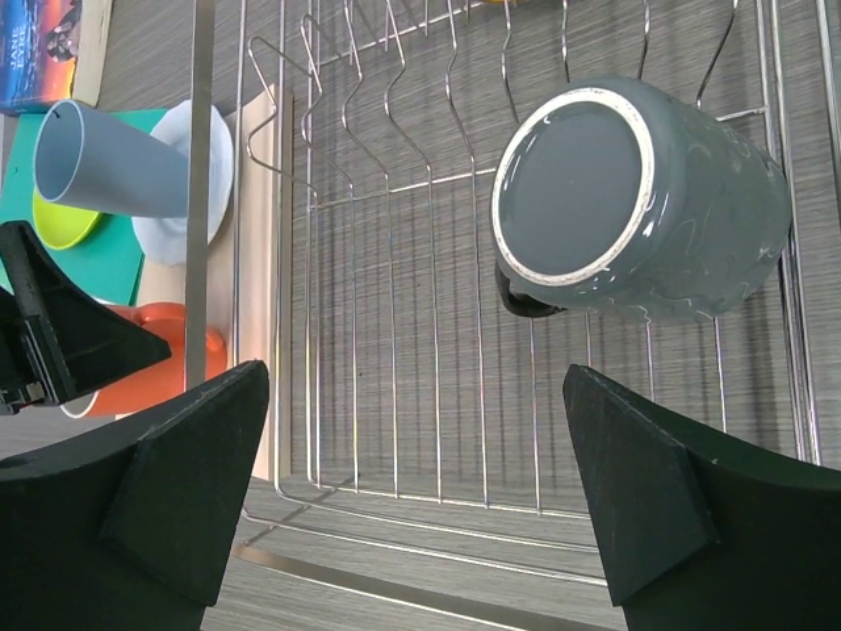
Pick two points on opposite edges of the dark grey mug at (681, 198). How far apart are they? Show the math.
Actual size ~ 12.1 cm
Endpoints: (492, 194), (790, 201)
Size in the image = sqrt((790 - 492)**2 + (201 - 194)**2) = 298 px
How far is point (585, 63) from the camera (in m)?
0.303
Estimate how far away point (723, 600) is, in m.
0.073
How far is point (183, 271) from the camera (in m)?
0.466
